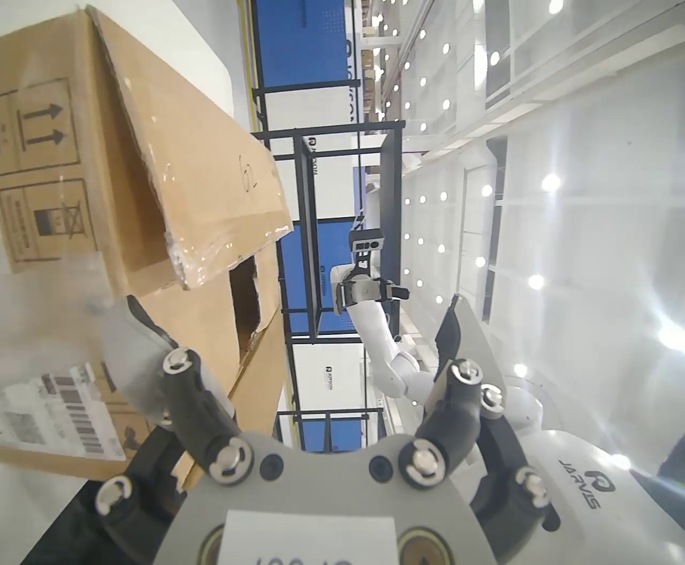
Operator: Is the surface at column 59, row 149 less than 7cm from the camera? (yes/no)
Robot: no
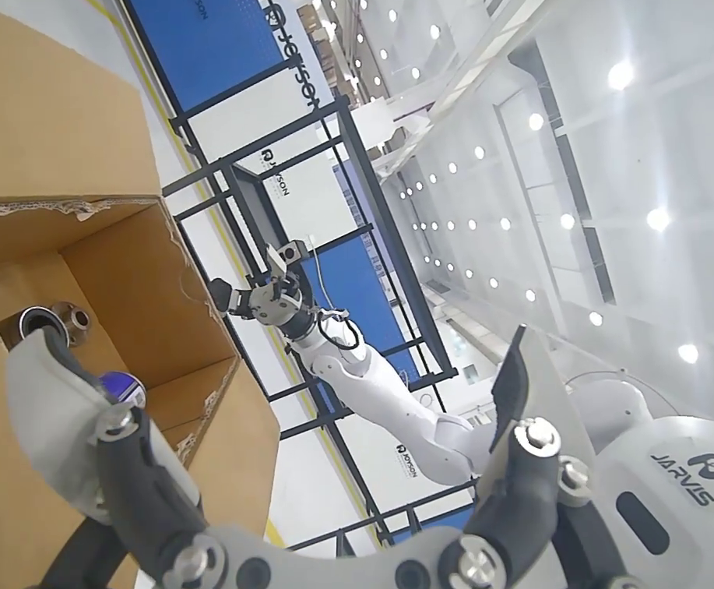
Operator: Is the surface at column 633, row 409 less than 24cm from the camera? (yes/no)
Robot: no
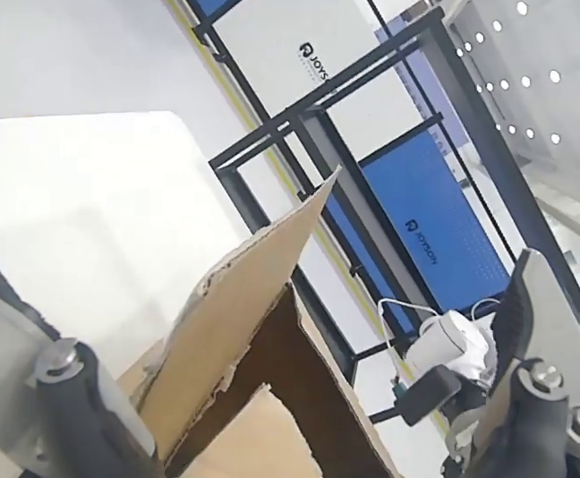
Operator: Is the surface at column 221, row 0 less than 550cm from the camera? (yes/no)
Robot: yes
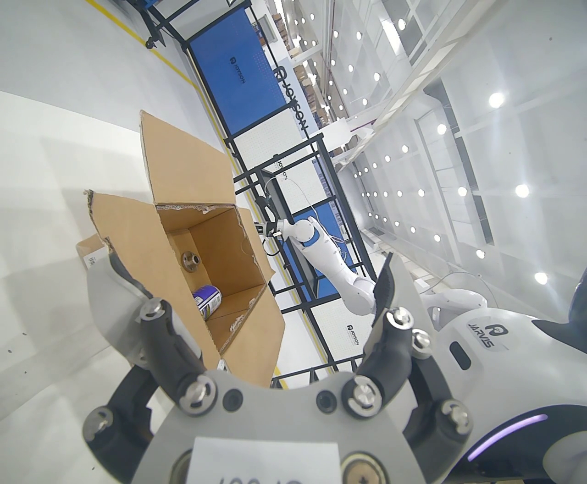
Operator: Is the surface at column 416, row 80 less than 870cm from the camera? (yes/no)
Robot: yes
